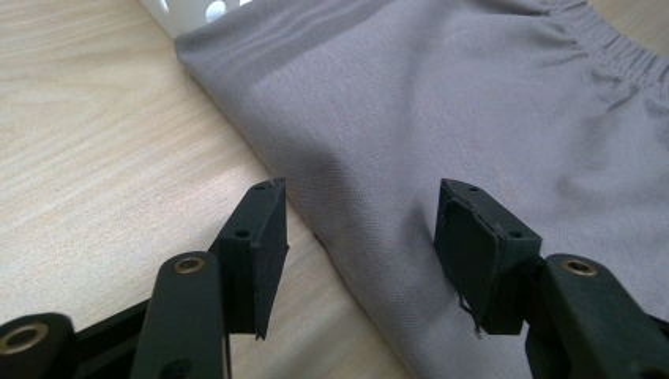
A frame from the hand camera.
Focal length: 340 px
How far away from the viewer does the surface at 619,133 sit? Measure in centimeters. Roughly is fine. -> 17
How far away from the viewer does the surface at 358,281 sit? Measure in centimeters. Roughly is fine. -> 10
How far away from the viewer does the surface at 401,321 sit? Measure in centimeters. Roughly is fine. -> 9
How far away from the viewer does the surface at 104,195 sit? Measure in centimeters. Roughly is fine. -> 11
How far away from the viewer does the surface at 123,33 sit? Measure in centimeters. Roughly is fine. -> 15
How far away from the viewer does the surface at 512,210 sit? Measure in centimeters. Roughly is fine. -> 13
